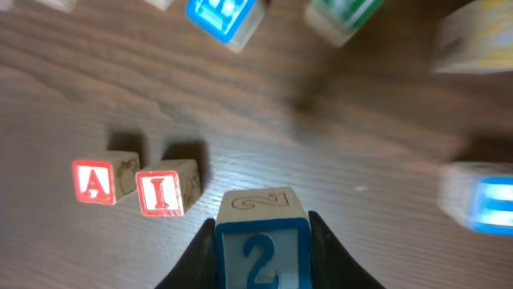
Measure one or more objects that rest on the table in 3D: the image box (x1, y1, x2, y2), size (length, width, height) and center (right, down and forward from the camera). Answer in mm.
- red letter block: [136, 160, 201, 217], [32, 32, 31], [-57, 27, 176] mm

